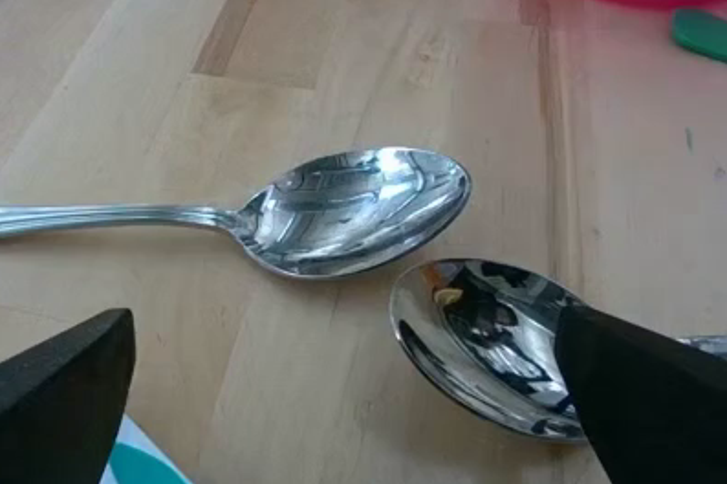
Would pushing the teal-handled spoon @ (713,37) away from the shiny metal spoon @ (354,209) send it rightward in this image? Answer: Yes.
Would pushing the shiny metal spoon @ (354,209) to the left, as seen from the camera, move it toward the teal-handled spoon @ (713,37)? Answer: No.
